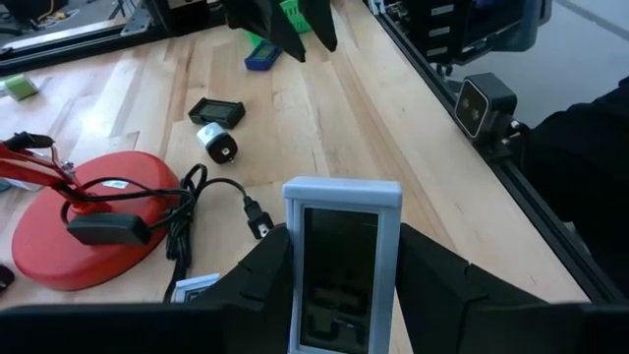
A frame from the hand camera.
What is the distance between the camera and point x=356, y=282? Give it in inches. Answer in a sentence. I'd estimate 3.6 in.
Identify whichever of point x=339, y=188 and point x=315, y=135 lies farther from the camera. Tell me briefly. point x=315, y=135
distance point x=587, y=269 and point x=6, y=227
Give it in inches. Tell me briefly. roughly 20.4 in
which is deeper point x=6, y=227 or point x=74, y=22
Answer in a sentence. Point x=74, y=22 is further away.
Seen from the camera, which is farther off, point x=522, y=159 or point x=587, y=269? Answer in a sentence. My answer is point x=522, y=159.
